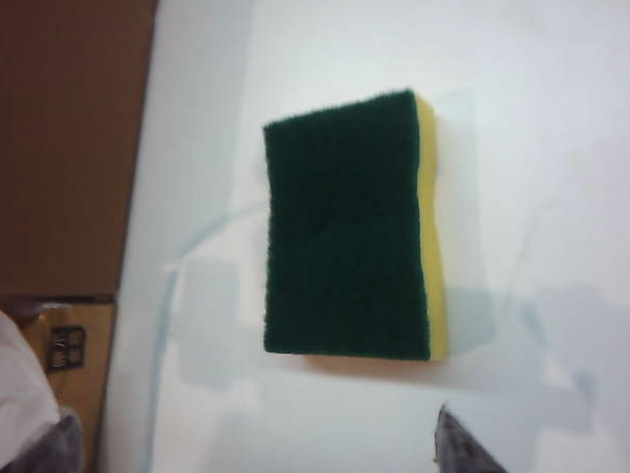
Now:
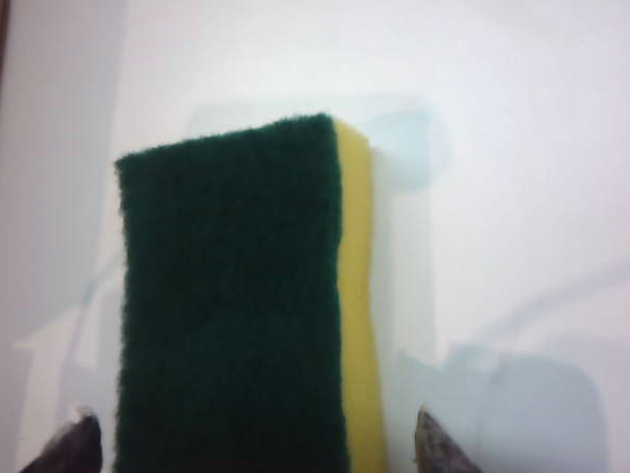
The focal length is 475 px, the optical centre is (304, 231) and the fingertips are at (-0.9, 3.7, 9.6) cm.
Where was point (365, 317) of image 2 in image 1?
[432, 221]
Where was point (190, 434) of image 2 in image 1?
[317, 296]
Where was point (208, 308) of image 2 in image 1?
[328, 217]
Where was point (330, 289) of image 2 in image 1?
[413, 196]
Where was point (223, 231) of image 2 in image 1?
[339, 167]
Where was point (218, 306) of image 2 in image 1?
[335, 215]
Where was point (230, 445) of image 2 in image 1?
[345, 301]
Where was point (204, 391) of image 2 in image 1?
[326, 269]
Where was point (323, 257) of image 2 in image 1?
[407, 177]
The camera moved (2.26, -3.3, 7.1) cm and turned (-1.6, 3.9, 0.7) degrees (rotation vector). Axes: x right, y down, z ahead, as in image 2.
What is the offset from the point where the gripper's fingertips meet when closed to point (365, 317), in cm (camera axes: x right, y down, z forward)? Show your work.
Same point in image 1: (432, 221)
Lens distortion: small
Without the rotation = (432, 221) rotated by (1.6, -3.9, -0.7) degrees = (398, 207)
Shift in y = 207 - 317 = -110 px
Pixels from centre = 207 - 231 = -24 px
Depth = (focal length * move down - pixels from centre * move ahead) / shift = (475 * (-3.3) - (-24) * 7.1) / (-110) = (-1567.5 - (-170.4)) / (-110) = -1397.1 / (-110) = 12.7 cm
Right of the camera = (x - centre x) * depth / focal length = (365 - 304) * 12.7 / 475 = 1.6 cm
Down from the camera = (y - centre y) * depth / focal length = (317 - 231) * 12.7 / 475 = 2.3 cm
Offset = (right, down, depth) - fingertips = (1.6, 2.3, 12.7) - (-0.9, 3.7, 9.6) = (2.5, -1.4, 3.1) cm
Between the fingers? no
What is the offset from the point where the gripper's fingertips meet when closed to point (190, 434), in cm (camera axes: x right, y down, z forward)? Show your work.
Same point in image 1: (317, 296)
Lens distortion: small
Without the rotation = (317, 296) rotated by (1.6, -3.9, -0.7) degrees = (285, 283)
Shift in y = 283 - 434 = -151 px
Pixels from centre = 283 - 231 = 52 px
Depth = (focal length * move down - pixels from centre * move ahead) / shift = (475 * (-3.3) - 52 * 7.1) / (-151) = (-1567.5 - 369.2) / (-151) = -1936.7 / (-151) = 12.8 cm
Right of the camera = (x - centre x) * depth / focal length = (190 - 304) * 12.8 / 475 = -3.1 cm
Down from the camera = (y - centre y) * depth / focal length = (434 - 231) * 12.8 / 475 = 5.5 cm
Offset = (right, down, depth) - fingertips = (-3.1, 5.5, 12.8) - (-0.9, 3.7, 9.6) = (-2.2, 1.8, 3.2) cm
Between the fingers? no
